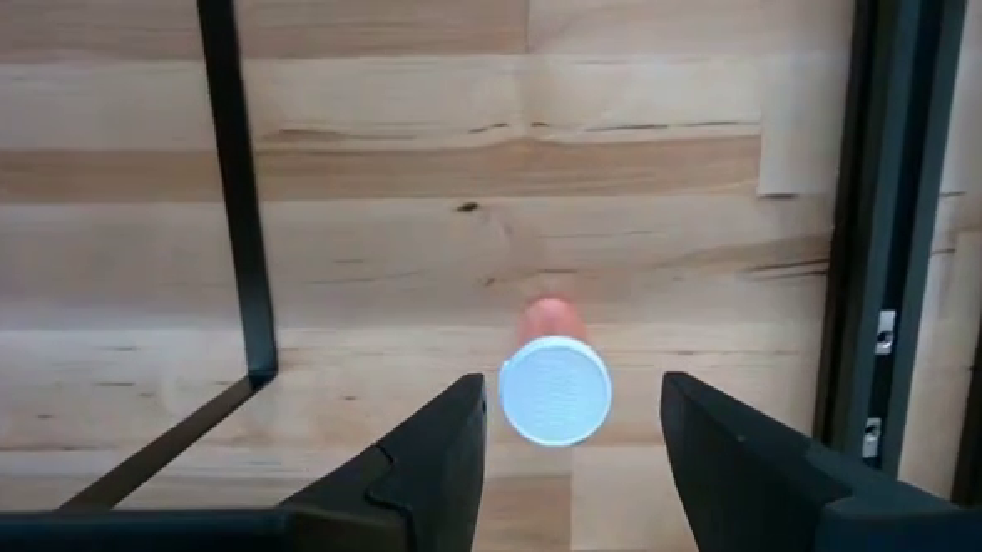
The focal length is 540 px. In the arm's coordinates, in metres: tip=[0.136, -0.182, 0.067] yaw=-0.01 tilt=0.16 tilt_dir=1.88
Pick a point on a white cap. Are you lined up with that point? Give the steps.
White cap: pixel (554, 388)
Spot straight below the gripper: (581, 372)
Offset right in the picture ~ -0.006 m
Offset up in the picture ~ -0.005 m
Picture right, in the arm's axes = (cos(yaw), sin(yaw)) = (cos(-0.01), sin(-0.01)) = (1.000, -0.010)
Picture up, in the arm's axes = (-sin(yaw), cos(yaw)) = (0.010, 1.000)
Move = offset right * picture right + offset up * picture up = -0.006 * (1.000, -0.010) + (-0.005) * (0.010, 1.000) = (-0.006, -0.005) m
Goal = tip + move = (0.136, -0.182) + (-0.006, -0.005) = (0.130, -0.187) m
Distance to move = sqrt((-0.006)**2 + (-0.005)**2) = 0.008 m
Lined up (within 0.02 m)? 0.008 < 0.02, so yes
